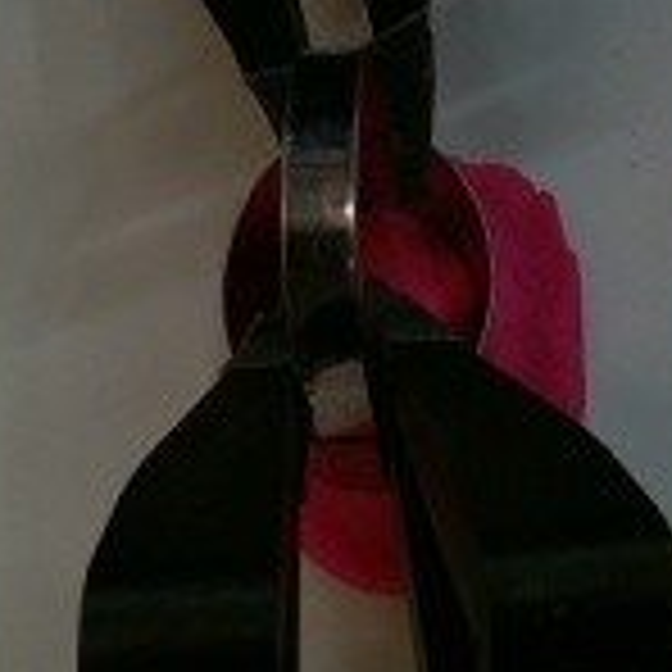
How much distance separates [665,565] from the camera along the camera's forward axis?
7.4cm

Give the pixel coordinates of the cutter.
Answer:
[329,211]

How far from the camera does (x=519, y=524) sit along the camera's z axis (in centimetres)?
7.9

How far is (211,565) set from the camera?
75mm

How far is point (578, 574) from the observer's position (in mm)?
74
